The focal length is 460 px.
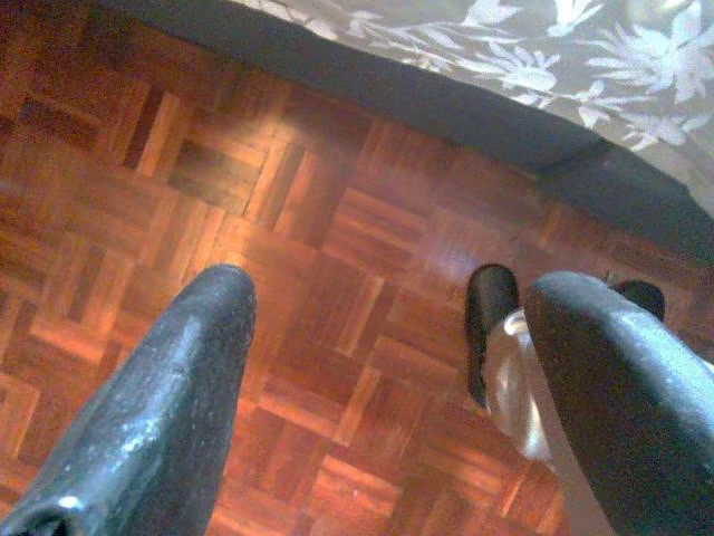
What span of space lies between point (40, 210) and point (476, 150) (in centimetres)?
67.7

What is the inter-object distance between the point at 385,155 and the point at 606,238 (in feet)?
1.109

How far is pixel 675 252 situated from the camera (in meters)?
0.628

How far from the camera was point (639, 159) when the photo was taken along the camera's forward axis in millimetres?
386

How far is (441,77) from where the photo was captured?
16.30 inches

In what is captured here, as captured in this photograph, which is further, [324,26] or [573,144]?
[573,144]

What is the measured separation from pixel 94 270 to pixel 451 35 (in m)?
0.637

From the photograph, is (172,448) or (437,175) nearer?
(172,448)

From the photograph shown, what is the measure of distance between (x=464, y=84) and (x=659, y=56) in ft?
0.560

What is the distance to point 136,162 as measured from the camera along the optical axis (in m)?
0.686

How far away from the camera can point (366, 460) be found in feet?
2.282

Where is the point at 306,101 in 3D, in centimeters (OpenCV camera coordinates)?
(-7.6, -24.2, 66.1)

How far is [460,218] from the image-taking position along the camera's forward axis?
2.149 feet

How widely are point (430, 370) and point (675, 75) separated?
494 millimetres

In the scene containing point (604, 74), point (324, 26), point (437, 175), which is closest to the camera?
point (604, 74)

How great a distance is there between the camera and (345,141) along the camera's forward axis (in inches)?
26.01

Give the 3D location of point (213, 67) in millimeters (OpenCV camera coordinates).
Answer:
(-214, -295, 666)

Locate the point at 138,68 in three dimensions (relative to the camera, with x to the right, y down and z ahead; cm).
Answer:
(-32.9, -29.7, 67.4)

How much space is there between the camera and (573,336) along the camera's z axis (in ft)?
0.273

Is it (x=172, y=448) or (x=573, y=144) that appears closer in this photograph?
(x=172, y=448)

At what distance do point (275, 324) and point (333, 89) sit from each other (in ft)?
1.152

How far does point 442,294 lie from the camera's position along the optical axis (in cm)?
66.6

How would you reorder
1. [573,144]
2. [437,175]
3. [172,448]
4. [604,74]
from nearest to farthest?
[172,448] → [604,74] → [573,144] → [437,175]
